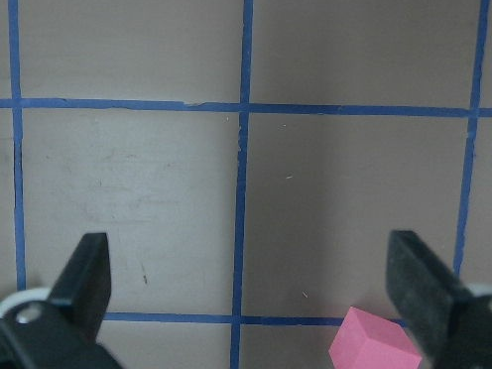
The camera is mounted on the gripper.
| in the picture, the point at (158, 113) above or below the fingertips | above |
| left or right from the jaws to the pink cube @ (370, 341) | right |
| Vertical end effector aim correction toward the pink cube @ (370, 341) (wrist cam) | down |
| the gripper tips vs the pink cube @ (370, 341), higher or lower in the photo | higher |
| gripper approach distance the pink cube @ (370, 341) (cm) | 25.2 |
